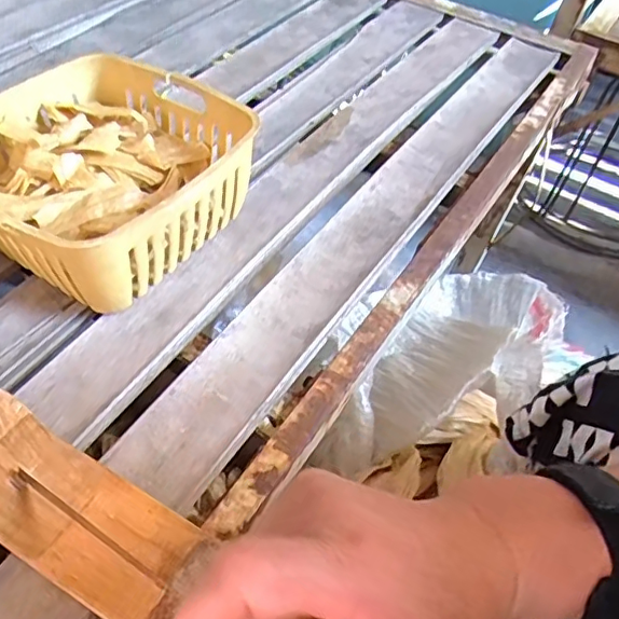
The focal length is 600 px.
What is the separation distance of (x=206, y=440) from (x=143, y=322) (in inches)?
3.85

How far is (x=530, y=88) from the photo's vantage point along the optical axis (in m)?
0.641

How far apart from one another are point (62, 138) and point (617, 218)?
1.109 meters

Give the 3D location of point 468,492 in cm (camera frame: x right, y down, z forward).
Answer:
(6.6, 7.6, 25.3)

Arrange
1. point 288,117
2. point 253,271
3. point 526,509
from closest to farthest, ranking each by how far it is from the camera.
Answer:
point 526,509, point 253,271, point 288,117

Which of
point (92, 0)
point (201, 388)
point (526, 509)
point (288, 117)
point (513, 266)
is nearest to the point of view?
point (526, 509)

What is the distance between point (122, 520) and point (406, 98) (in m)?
0.484

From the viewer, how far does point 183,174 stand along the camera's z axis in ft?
1.486

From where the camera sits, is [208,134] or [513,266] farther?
[513,266]

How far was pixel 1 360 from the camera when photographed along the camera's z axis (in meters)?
0.378

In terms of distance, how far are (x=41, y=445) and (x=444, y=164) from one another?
1.406 ft

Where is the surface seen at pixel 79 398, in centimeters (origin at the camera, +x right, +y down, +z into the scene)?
(-14.3, 5.5, 36.7)

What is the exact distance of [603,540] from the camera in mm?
235

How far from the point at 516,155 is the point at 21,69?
489 mm

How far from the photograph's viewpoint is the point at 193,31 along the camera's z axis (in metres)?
0.668

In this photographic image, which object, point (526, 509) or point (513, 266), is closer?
point (526, 509)

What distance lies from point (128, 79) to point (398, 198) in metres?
0.240

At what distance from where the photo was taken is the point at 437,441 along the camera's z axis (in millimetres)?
602

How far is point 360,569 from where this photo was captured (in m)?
0.184

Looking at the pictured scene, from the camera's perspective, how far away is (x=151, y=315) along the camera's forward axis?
1.354ft

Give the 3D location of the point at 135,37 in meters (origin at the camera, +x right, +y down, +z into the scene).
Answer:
(-0.189, -0.294, 0.653)

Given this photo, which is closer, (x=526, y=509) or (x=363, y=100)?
(x=526, y=509)

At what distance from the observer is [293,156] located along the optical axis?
0.536 meters
